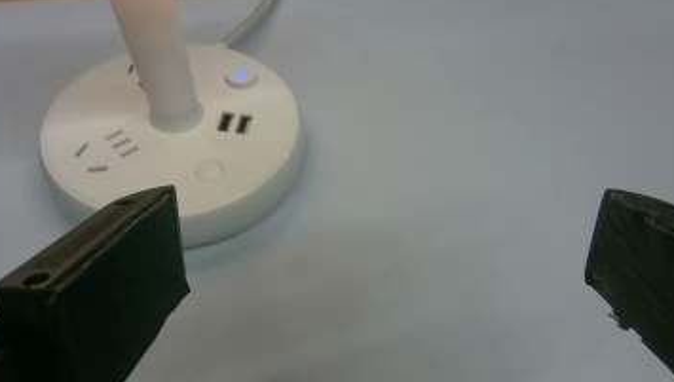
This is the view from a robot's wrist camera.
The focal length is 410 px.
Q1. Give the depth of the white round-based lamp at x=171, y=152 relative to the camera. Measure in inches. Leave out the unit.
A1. 7.2

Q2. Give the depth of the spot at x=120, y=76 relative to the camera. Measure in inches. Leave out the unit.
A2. 8.3

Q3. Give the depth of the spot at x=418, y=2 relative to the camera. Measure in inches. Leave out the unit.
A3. 13.2

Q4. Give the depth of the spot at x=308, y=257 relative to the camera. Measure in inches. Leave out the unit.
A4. 7.6

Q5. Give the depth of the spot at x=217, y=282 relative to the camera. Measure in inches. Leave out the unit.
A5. 7.2

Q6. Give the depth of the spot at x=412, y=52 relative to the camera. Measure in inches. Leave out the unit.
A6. 11.7

